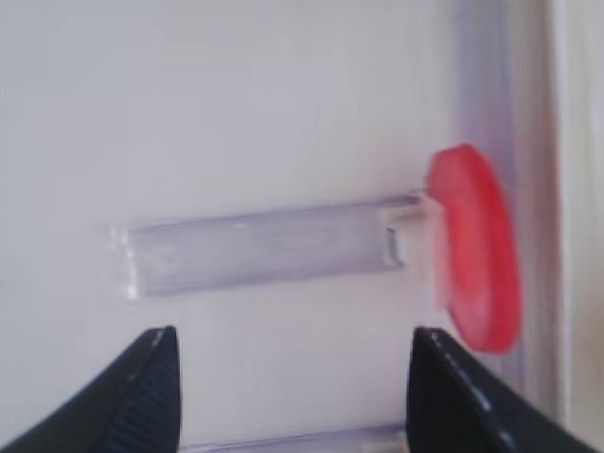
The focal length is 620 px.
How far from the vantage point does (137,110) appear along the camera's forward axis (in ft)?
0.877

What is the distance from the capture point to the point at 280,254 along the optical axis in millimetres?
287

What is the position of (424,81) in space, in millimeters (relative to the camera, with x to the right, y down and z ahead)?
(54, -64, 273)

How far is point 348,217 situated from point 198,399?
0.114 m

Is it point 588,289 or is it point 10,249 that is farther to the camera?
point 588,289

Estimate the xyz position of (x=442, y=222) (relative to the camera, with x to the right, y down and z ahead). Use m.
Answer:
(0.054, -0.002, 0.239)

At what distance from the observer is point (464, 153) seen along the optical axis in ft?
0.728

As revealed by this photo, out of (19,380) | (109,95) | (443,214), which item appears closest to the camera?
(443,214)

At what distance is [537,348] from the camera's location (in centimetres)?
30.7

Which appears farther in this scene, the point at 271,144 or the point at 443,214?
the point at 271,144

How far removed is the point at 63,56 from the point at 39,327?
0.123 metres

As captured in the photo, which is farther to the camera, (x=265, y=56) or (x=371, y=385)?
(x=371, y=385)

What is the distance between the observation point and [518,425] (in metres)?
0.084

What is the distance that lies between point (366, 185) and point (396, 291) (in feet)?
0.176

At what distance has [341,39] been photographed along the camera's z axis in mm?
266

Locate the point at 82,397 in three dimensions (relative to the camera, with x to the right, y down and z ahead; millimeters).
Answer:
(-31, 24, 89)

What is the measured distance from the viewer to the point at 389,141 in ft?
0.912

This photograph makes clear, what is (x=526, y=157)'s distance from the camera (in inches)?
11.17

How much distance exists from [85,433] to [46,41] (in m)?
0.222

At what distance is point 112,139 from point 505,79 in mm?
175

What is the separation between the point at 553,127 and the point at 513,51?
3.8cm

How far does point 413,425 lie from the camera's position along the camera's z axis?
11.6 cm

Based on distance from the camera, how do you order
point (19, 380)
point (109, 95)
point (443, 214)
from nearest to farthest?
point (443, 214), point (109, 95), point (19, 380)
